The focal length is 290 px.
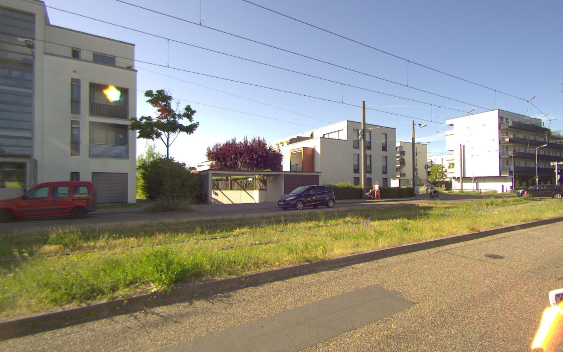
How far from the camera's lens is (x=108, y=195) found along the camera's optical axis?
2118 centimetres

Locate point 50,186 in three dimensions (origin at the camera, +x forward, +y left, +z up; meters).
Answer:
(13.47, 10.87, -0.37)

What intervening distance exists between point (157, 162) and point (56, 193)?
1253 centimetres

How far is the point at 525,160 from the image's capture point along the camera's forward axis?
219 ft

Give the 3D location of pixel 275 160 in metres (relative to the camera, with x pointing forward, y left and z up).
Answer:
(32.66, 0.91, 1.87)

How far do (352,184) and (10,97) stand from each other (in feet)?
91.0

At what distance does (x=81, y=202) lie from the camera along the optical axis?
1403cm

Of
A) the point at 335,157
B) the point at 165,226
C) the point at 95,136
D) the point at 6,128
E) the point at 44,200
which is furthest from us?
the point at 335,157

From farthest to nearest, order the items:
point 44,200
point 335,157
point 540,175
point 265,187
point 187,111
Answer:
point 540,175, point 335,157, point 265,187, point 187,111, point 44,200

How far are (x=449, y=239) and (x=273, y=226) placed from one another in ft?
16.8

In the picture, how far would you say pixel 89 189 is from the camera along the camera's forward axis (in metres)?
14.1

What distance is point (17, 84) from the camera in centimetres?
1858

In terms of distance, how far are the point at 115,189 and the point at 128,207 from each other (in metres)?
6.12

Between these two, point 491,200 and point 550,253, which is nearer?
point 550,253

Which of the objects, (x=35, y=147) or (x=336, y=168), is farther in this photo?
(x=336, y=168)

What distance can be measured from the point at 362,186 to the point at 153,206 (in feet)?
69.2

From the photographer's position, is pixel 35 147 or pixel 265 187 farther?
pixel 265 187

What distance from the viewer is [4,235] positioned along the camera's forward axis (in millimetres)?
7719

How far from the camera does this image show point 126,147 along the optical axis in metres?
21.9

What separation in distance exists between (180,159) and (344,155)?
18.7 meters

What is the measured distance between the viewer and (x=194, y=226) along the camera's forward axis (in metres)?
9.36

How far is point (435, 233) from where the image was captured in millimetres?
7195

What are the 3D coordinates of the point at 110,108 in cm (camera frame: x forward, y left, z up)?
(2132, 1276, 491)
